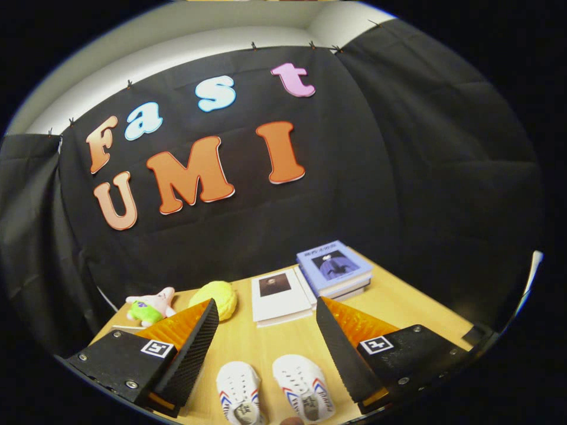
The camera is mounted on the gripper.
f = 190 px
camera depth of the spot at (255, 90) (inches) ... 29.1
closer: the spot at (352, 226) or the spot at (163, 228) ... spot at (163, 228)
the tabletop @ (268, 345) depth value (inches) ... 13.7
